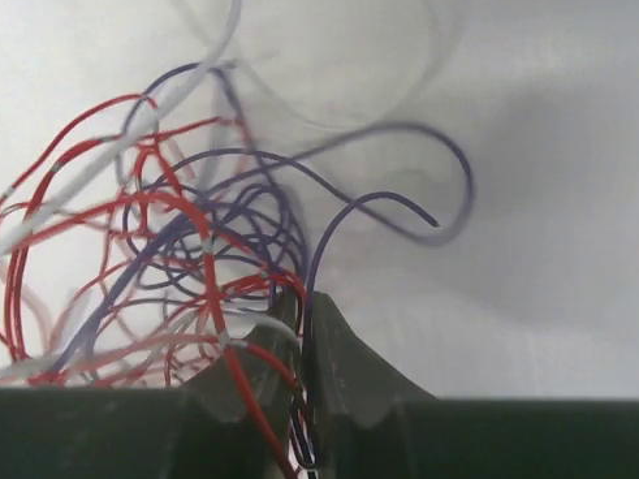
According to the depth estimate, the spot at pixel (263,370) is 0.09 m from the camera.
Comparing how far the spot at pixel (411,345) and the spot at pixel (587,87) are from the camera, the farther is the spot at pixel (411,345).
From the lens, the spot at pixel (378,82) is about 0.15 m away.
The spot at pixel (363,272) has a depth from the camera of 0.18 m.
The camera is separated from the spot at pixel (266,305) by 0.19 m.
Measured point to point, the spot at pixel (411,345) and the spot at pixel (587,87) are 0.10 m apart.
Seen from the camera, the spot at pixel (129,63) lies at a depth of 0.20 m.
